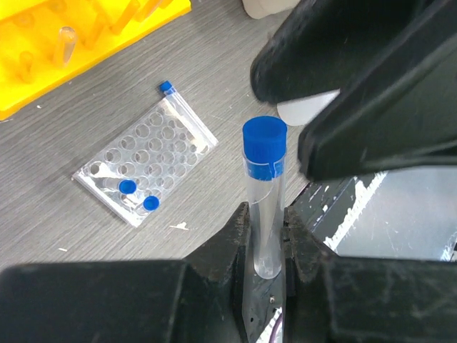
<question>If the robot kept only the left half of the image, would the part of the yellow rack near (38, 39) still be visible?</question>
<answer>yes</answer>
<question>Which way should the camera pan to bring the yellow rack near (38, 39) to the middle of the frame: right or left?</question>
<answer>left</answer>
